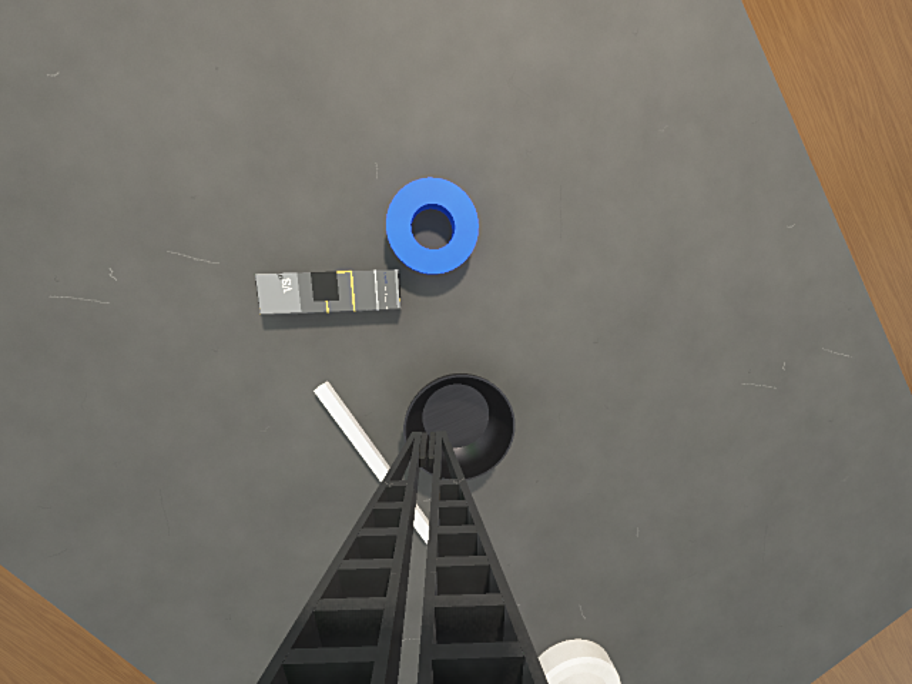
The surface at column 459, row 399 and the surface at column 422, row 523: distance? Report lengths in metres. 0.114
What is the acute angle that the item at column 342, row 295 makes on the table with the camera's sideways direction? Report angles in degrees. 2
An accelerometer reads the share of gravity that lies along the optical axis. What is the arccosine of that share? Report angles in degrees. 12
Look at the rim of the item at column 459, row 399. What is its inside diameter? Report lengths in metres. 0.082
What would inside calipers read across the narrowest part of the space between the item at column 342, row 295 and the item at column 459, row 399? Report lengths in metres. 0.059
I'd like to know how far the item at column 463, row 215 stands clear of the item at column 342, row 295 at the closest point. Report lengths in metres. 0.006
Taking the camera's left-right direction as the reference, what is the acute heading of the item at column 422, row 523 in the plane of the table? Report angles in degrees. 59
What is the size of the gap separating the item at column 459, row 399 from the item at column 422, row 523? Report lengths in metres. 0.034
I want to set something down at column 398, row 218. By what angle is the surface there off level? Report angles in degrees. 0
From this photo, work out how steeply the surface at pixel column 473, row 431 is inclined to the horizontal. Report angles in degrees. 1
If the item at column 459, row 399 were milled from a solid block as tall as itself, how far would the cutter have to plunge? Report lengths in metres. 0.026
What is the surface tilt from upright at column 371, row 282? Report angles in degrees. 90
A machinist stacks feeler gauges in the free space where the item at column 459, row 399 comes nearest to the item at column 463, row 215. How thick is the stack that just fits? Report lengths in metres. 0.075
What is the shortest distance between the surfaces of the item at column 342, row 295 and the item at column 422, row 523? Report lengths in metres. 0.056
